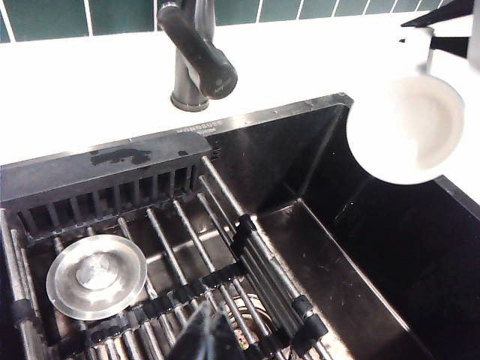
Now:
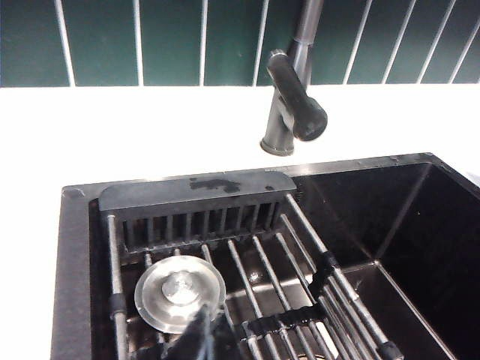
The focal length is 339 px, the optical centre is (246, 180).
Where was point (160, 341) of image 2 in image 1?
[83, 328]
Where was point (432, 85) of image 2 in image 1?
[346, 18]
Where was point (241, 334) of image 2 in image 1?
[167, 305]
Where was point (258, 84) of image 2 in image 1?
[159, 29]
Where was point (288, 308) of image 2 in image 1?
[212, 270]
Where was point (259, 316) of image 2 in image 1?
[184, 283]
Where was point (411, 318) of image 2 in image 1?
[329, 247]
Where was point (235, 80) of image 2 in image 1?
[132, 26]
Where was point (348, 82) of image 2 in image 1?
[260, 20]
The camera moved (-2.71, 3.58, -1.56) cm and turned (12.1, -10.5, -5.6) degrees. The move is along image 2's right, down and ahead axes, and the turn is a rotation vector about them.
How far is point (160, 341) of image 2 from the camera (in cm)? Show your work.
Same point in image 1: (83, 328)
Lens distortion: small
With the camera's turn undone = (83, 328) rotated by (-12.1, 10.5, 5.6) degrees = (123, 392)
Shift in y = 392 - 341 = 51 px
Pixels from centre = 392 - 180 = 212 px
Depth = (focal length * move down - pixels from centre * move ahead) / shift = (339 * 3.58 - 212 * (-1.56)) / 51 = (1213.62 - (-330.72)) / 51 = 1544.34 / 51 = 30.3 cm
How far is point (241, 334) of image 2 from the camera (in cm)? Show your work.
Same point in image 1: (167, 305)
Lens distortion: small
With the camera's turn undone = (167, 305) rotated by (-12.1, 10.5, 5.6) degrees = (210, 383)
Shift in y = 383 - 334 = 49 px
Pixels from centre = 383 - 180 = 203 px
Depth = (focal length * move down - pixels from centre * move ahead) / shift = (339 * 3.58 - 203 * (-1.56)) / 49 = (1213.62 - (-316.68)) / 49 = 1530.3 / 49 = 31.2 cm
